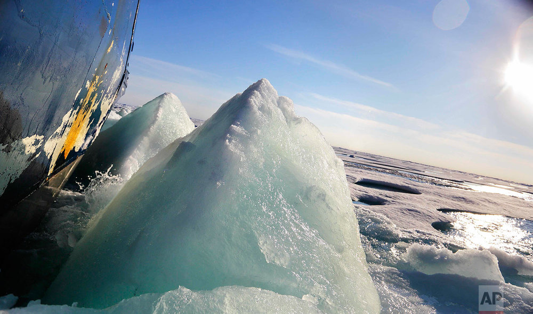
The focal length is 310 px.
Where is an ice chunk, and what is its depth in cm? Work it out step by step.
Position in the image: (135, 138)
Endpoints: (73, 179), (183, 107)
Span in pixels = sqrt((183 - 73)**2 + (179 - 107)**2) = 131 px
Real span ~ 190.0 cm
Distance = focal length * real span / span in pixels = 310 * 190.0 / 131 = 449.6 cm
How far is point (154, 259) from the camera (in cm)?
197.8
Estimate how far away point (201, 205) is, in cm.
213.0
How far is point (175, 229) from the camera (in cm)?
204.6
